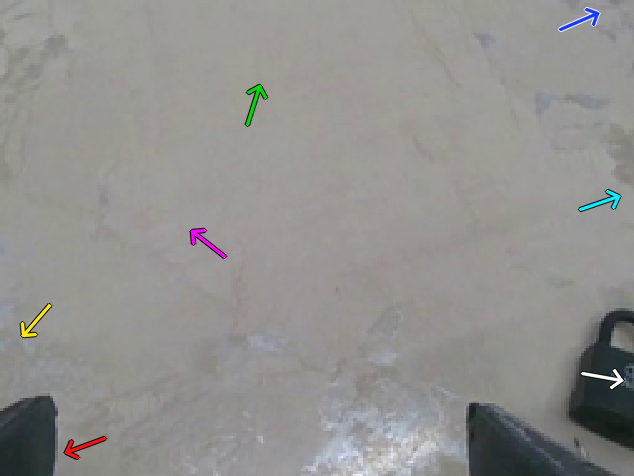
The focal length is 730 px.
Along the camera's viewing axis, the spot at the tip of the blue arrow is 26 inches out.
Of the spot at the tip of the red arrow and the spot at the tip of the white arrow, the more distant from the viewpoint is the spot at the tip of the white arrow.
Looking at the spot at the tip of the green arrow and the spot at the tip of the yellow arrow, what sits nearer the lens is the spot at the tip of the yellow arrow.
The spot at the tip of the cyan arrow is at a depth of 21 inches.
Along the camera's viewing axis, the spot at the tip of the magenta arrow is 18 inches out.
